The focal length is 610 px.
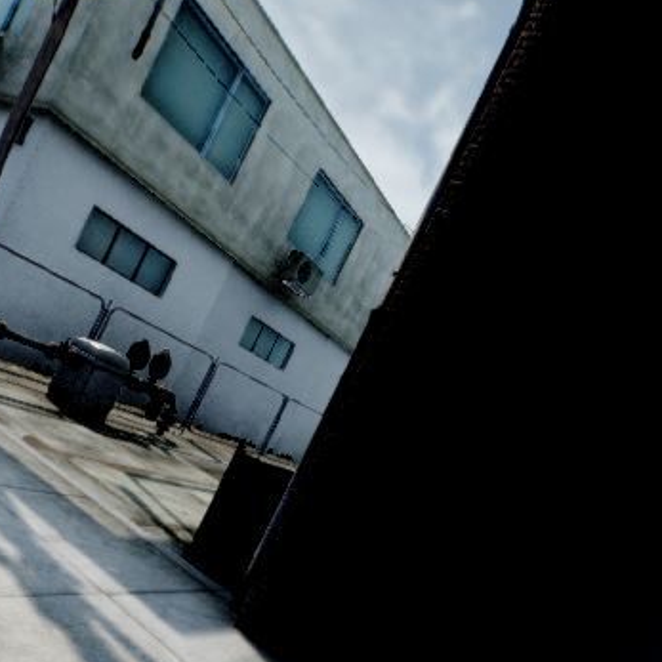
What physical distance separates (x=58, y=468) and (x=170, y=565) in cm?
227

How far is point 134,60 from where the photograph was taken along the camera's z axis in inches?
524

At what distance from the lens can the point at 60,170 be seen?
12687 millimetres

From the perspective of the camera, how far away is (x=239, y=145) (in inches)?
655

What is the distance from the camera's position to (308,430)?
78.2 feet

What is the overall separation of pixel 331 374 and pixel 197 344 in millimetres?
7732

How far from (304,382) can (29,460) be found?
53.6ft

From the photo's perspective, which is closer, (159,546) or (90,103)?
(159,546)

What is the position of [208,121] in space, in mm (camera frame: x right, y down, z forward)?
(-3062, -4939, 15650)

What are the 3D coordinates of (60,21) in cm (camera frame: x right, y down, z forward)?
(-417, -458, 985)

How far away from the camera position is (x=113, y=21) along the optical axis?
12.7 m

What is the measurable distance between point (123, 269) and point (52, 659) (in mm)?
12785

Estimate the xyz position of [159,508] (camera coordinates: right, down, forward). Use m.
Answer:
(-2.11, 2.16, 7.02)

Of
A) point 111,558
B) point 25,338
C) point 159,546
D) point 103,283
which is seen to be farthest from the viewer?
point 103,283

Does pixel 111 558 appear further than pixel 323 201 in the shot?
No

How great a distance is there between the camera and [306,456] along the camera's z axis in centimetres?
505

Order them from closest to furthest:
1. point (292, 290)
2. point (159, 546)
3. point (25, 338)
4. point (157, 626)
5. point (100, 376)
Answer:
point (157, 626), point (159, 546), point (25, 338), point (100, 376), point (292, 290)

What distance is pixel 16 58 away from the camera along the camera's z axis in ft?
43.2

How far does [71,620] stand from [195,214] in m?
13.4

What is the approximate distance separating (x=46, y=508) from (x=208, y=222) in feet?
39.1

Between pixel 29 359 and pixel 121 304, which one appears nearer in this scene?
pixel 29 359

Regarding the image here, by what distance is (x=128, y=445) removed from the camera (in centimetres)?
1022

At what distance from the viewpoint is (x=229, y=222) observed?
1686 centimetres
